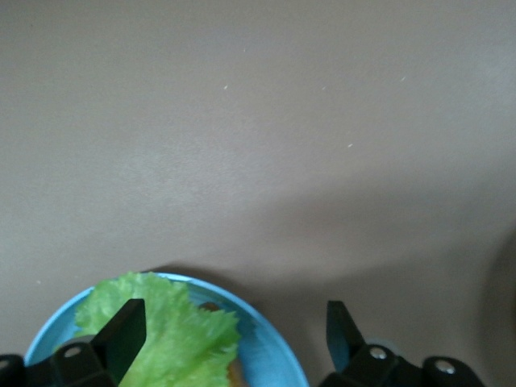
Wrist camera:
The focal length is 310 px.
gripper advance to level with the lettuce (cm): 1.5
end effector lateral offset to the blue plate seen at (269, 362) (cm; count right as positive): +1.7
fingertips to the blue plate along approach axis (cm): 3.2
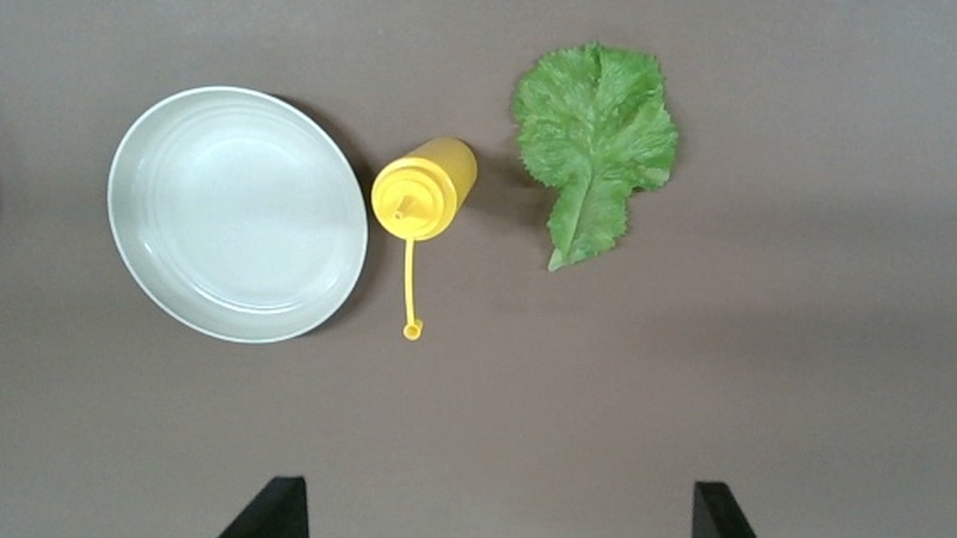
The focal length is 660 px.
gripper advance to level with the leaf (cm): 33.0
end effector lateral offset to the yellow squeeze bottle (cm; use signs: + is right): -5.8
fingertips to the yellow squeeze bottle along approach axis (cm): 20.3
